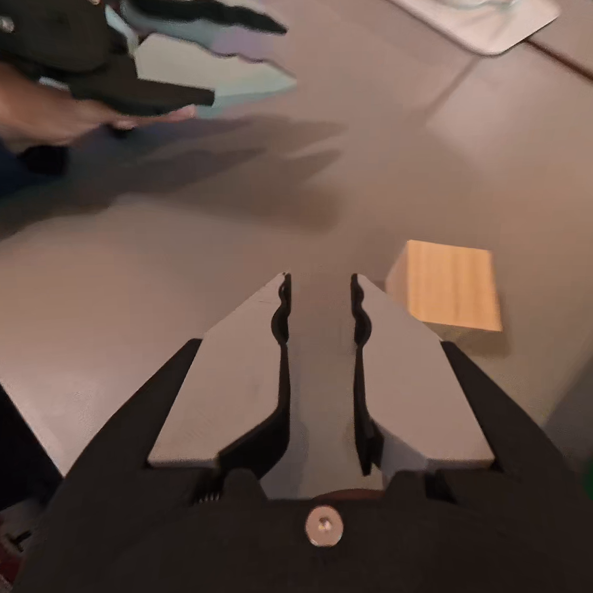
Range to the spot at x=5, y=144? 22.4 cm.
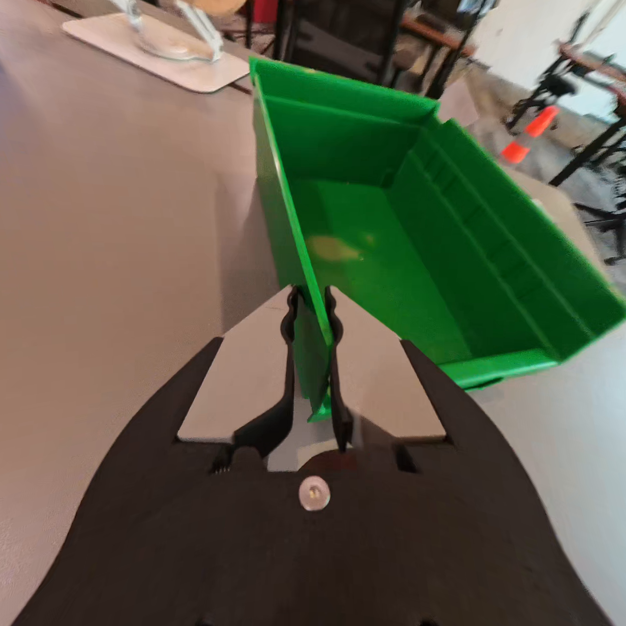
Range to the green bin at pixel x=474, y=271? 25.0 cm.
